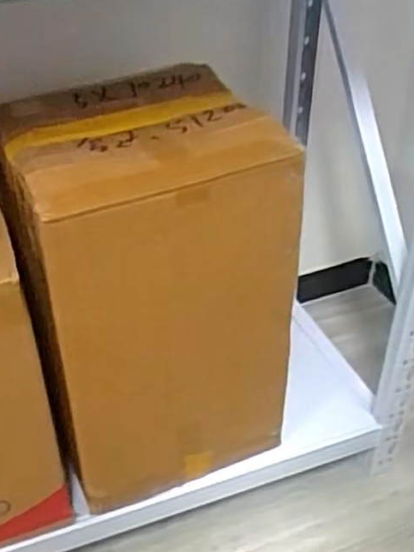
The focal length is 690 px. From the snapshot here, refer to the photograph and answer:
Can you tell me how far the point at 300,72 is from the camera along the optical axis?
1163mm

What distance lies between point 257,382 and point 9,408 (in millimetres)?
363

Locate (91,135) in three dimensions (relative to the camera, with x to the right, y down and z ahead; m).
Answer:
(-0.140, -0.170, 0.818)

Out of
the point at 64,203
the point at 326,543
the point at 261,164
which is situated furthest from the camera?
the point at 326,543

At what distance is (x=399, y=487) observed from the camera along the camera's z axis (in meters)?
1.236

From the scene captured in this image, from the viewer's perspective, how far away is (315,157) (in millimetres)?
1399

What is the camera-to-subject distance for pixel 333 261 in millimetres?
1601

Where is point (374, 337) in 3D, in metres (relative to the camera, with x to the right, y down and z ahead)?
(0.361, 0.133, 1.528)

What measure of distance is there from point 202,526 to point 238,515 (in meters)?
0.067

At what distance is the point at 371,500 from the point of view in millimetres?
1210

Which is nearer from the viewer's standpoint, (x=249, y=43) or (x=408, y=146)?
(x=249, y=43)

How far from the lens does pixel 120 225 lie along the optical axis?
73.3 centimetres

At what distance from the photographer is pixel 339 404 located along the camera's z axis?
1178 millimetres

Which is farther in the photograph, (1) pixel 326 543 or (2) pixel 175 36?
(1) pixel 326 543

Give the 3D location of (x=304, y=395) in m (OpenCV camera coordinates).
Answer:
(0.161, 0.199, 1.162)

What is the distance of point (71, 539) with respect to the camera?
1019mm

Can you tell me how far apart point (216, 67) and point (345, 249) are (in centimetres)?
72.0

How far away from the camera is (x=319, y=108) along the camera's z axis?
4.235ft

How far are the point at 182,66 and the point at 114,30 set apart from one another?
0.560 ft

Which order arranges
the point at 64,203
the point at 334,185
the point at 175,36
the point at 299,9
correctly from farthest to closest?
1. the point at 334,185
2. the point at 299,9
3. the point at 175,36
4. the point at 64,203

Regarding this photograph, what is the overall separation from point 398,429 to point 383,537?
17.8cm

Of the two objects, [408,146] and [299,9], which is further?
[408,146]

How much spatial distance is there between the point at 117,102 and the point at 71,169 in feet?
0.616
